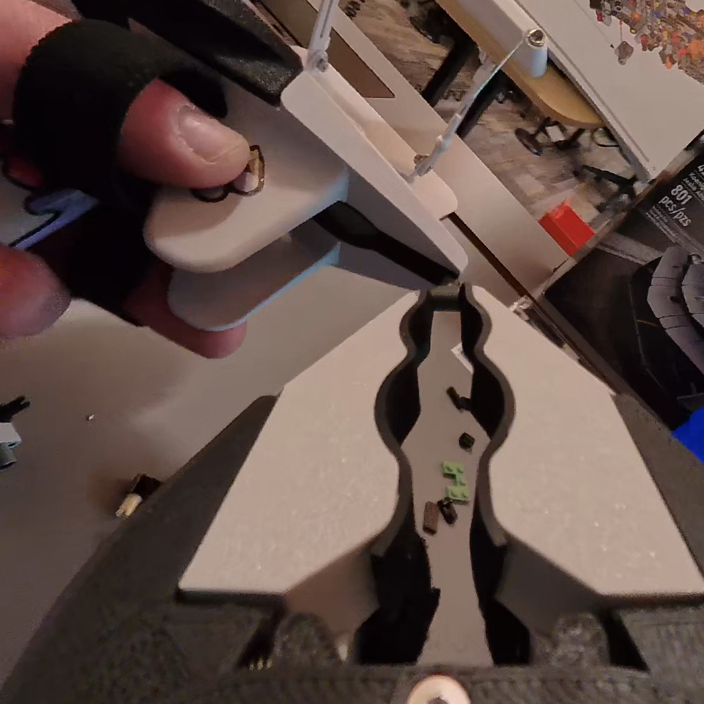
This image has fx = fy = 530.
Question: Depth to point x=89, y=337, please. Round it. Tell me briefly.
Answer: The estimated depth of point x=89, y=337 from the camera is 0.27 m.

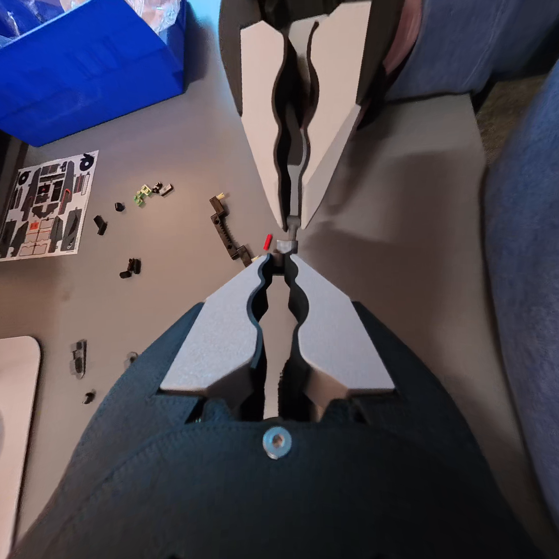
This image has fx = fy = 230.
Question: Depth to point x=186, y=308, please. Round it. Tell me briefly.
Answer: The estimated depth of point x=186, y=308 from the camera is 0.23 m.

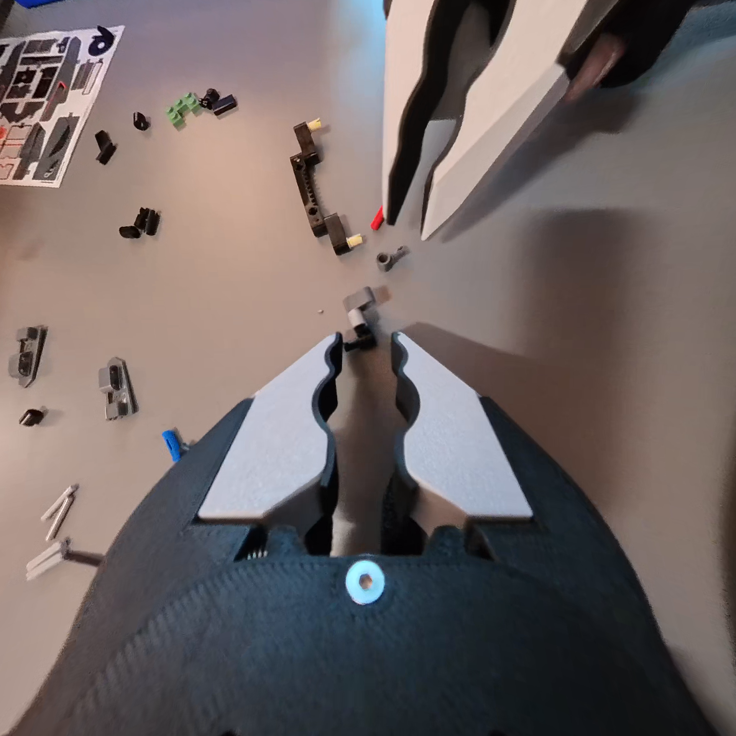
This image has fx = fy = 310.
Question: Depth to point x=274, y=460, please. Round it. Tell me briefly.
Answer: The estimated depth of point x=274, y=460 from the camera is 0.07 m.

